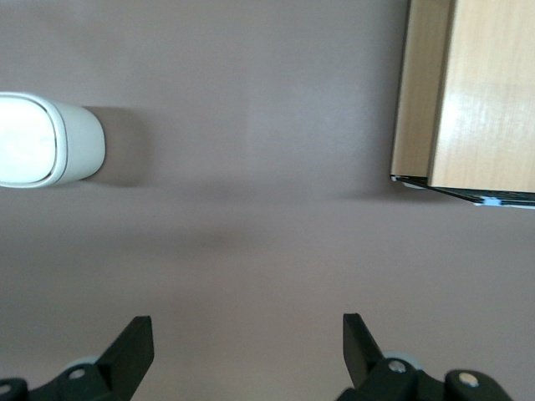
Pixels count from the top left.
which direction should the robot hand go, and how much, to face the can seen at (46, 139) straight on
left by 297 millimetres, up by 100 millimetres
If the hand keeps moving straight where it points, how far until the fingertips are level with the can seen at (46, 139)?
291 millimetres
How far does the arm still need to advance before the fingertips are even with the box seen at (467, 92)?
258 millimetres
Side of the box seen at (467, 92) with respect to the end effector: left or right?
right
